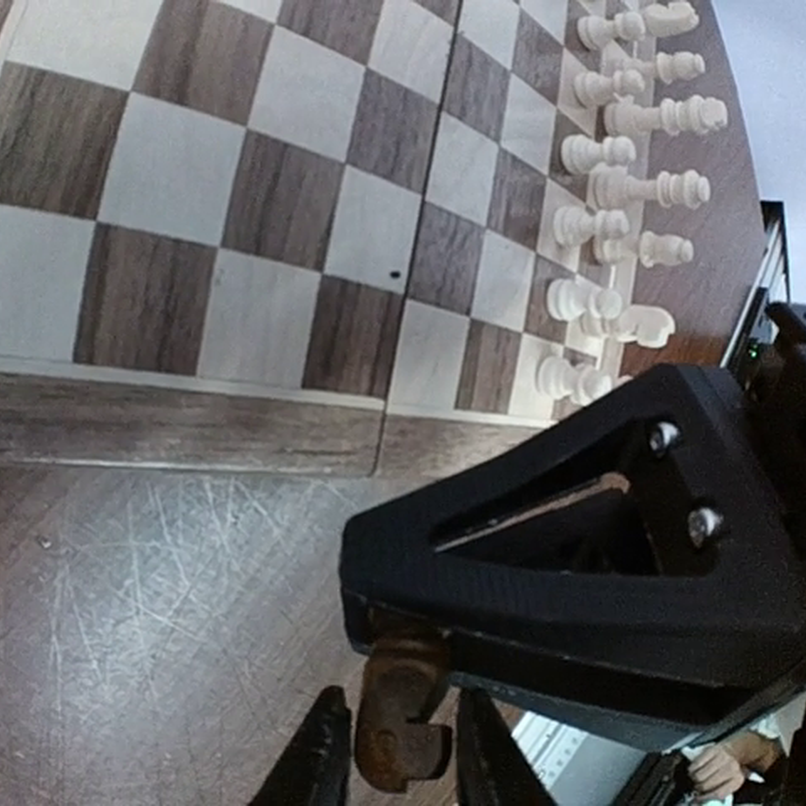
pointing at the board near (x=183, y=252): required horizontal and vertical move
(Unit: cm) Format: JSON Use signs: + is right and up.
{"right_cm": -5.0, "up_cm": 7.2}
What forward advance puts the fingertips level with the board near (x=183, y=252)? (Unit: cm) Format: JSON
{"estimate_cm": 5.9}
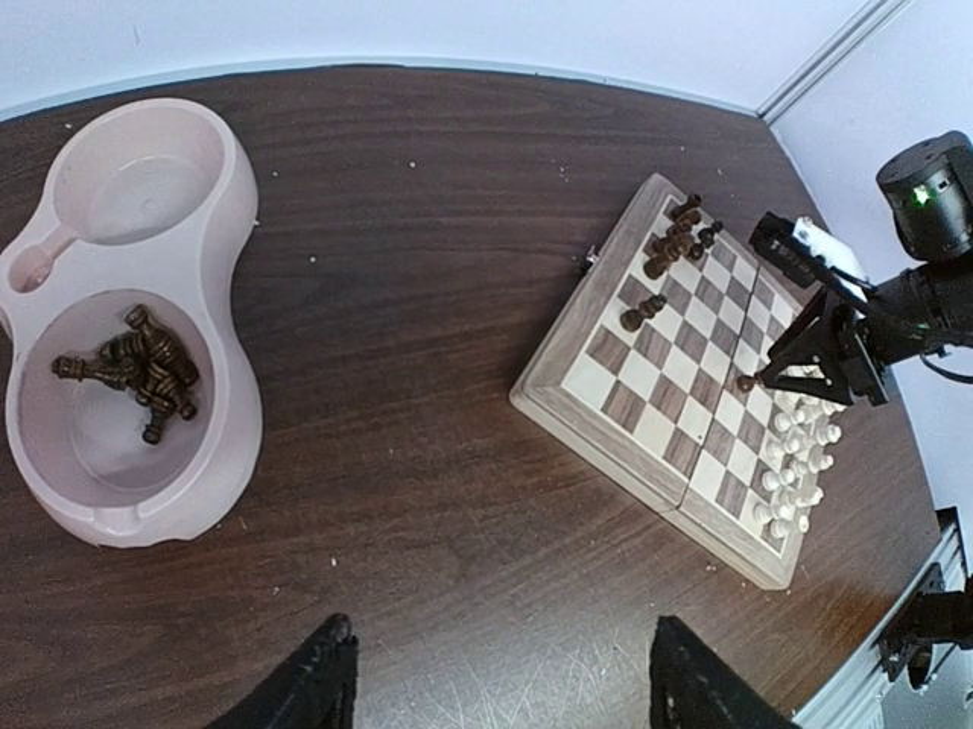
pointing at the pink plastic double bowl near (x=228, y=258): required horizontal and vertical move
(Unit: cm) Format: JSON Count right and up as positive.
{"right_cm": -18.1, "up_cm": 3.6}
What forward advance puts the fingertips level with the pink plastic double bowl? (Unit: cm) Format: JSON
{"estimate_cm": 23.8}
